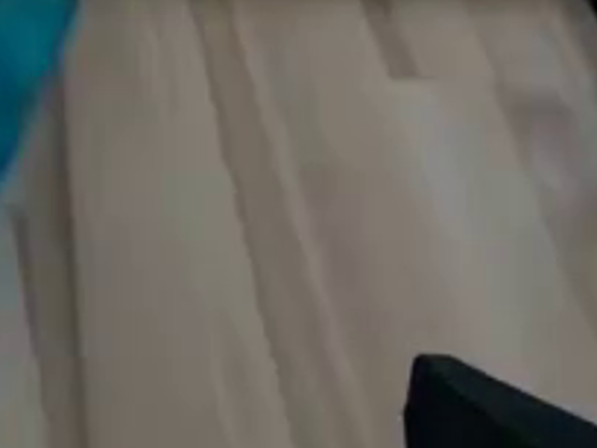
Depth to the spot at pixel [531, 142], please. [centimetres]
36.0 centimetres.

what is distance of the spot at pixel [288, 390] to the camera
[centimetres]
27.2 centimetres.

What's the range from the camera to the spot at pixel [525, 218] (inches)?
13.3 inches.

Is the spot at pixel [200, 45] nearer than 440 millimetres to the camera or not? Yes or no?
Yes.

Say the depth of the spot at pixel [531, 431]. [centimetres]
8.9 centimetres.

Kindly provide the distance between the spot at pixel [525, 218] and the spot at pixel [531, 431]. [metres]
0.256 metres.

